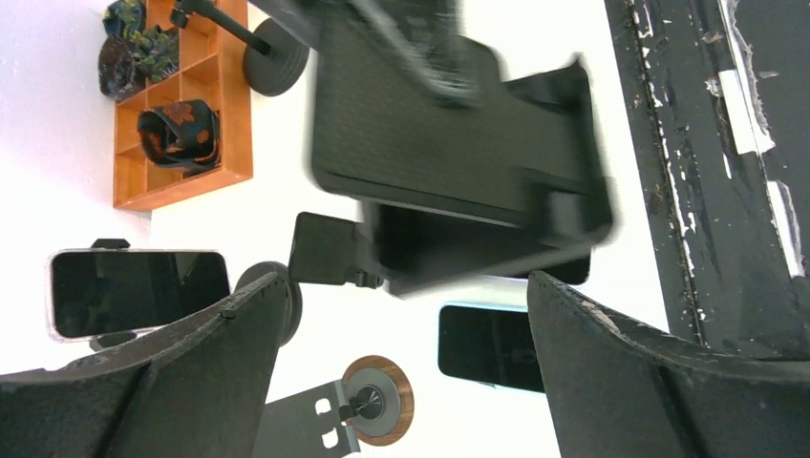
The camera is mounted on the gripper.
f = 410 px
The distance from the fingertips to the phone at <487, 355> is 265 millimeters.
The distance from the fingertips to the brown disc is 322 millimeters.
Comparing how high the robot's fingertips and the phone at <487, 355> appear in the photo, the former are higher.
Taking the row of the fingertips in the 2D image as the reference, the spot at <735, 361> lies below it.
